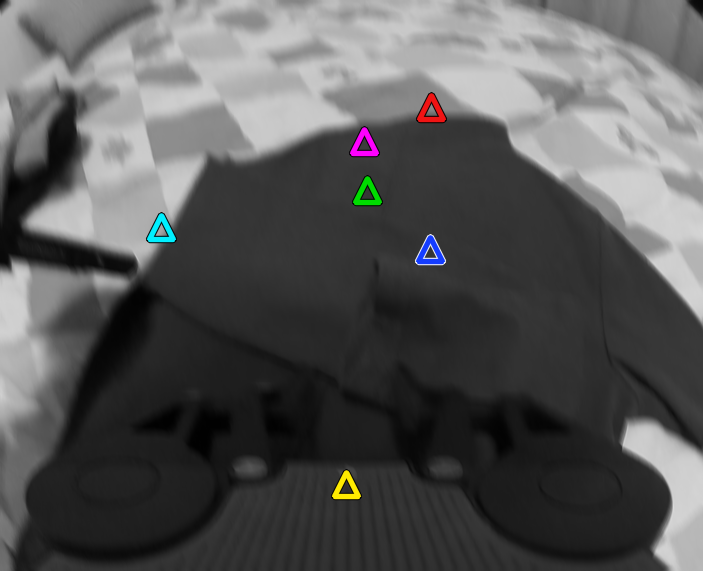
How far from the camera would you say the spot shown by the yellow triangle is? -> Roughly 2.1 inches.
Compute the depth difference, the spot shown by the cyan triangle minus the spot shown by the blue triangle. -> Roughly 3.1 inches.
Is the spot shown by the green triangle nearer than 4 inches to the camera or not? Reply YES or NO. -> NO.
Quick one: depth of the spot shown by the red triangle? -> Roughly 12.2 inches.
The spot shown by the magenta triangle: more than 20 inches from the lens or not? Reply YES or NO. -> NO.
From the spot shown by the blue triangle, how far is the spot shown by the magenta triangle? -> Roughly 5.4 inches.
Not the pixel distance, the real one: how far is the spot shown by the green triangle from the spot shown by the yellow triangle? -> Roughly 8.9 inches.
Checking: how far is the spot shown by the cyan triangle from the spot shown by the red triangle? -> Roughly 12.4 inches.
